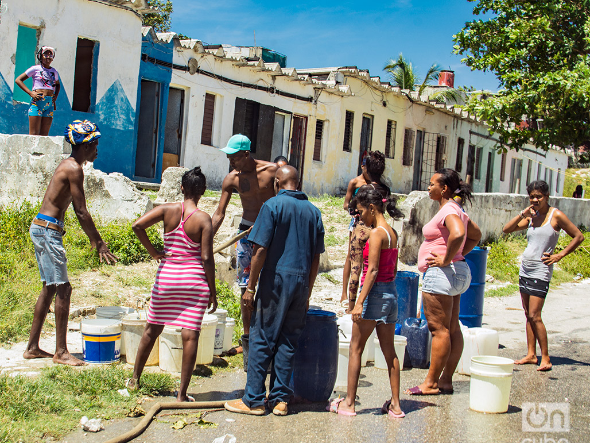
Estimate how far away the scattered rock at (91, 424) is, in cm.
394.3
